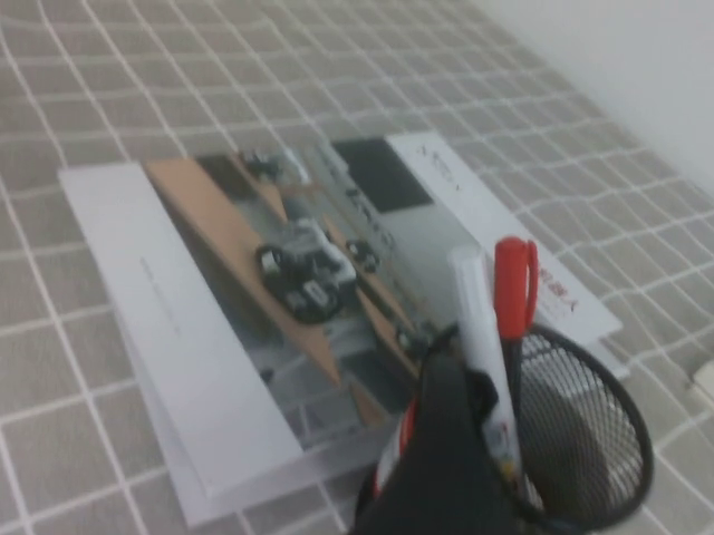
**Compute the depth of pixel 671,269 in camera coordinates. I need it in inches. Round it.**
21

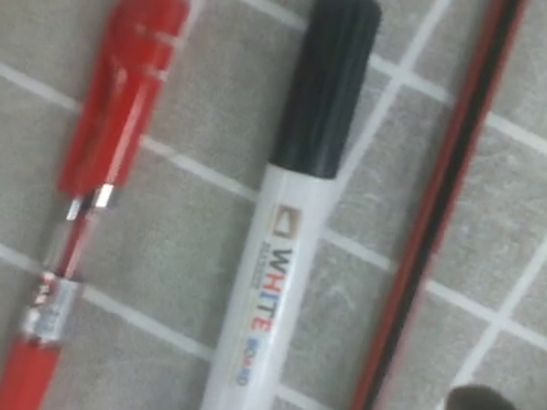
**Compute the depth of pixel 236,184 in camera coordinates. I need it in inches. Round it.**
9

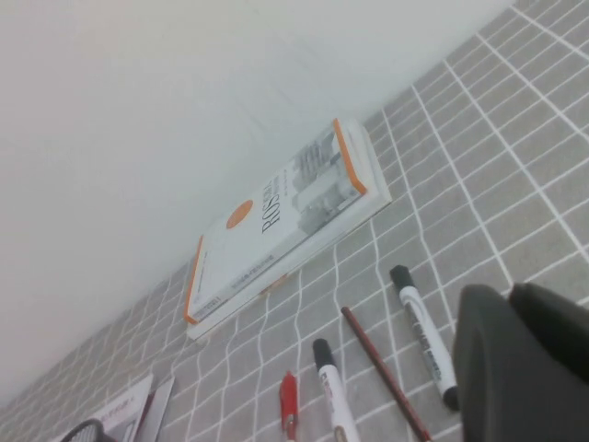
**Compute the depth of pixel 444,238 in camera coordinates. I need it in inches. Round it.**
18

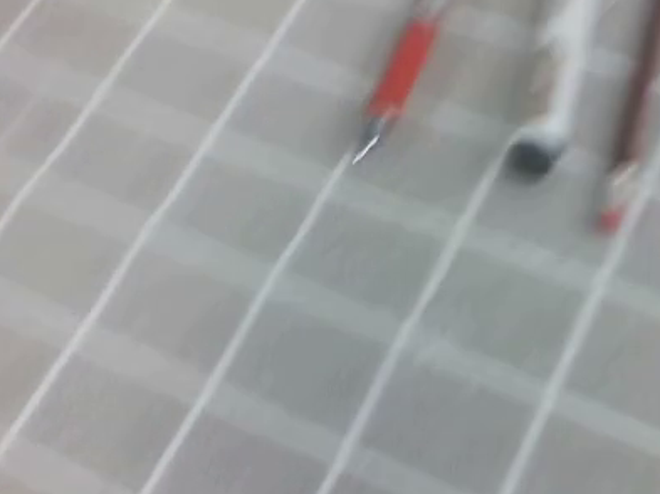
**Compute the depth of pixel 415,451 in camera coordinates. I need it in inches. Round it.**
11

